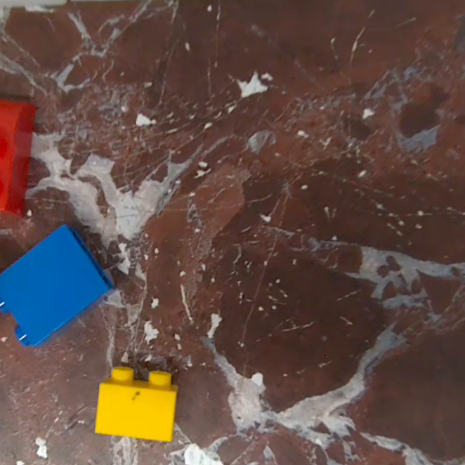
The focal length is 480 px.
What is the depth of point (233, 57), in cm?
21.1
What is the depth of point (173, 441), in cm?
20.9
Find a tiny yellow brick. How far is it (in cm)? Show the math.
Location: (135, 404)
Endpoints: (98, 398), (176, 407)
Size in the image = √((176 − 98)² + (407 − 398)²) = 79 px
Physical size ≈ 3.2 cm
Depth = focal length × physical size / size in the image = 480 × 3.2 / 79 = 19.4 cm
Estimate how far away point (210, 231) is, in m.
0.210
